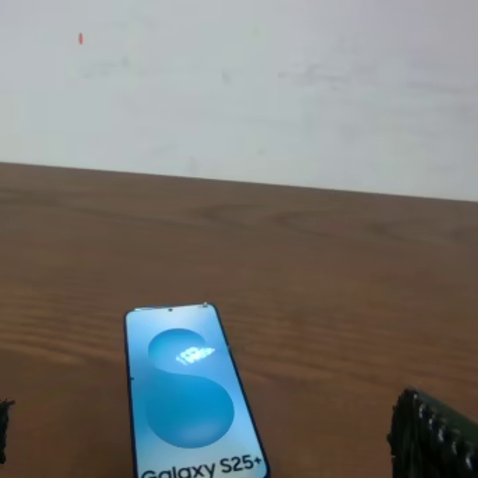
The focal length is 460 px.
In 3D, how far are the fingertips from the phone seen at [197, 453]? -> Estimated at 184mm.
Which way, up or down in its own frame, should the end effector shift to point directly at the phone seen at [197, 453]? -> Move down.
